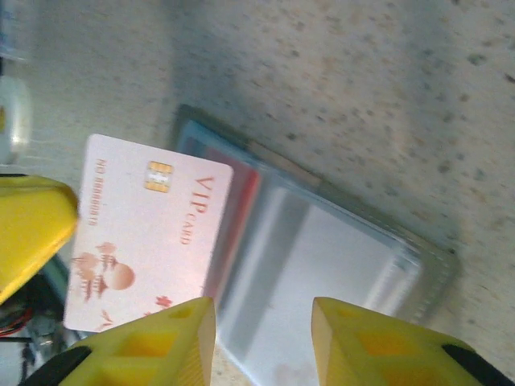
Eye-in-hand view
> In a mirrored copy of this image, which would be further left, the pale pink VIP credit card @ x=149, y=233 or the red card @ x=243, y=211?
the red card
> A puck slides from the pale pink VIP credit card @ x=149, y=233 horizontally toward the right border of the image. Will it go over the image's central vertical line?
yes
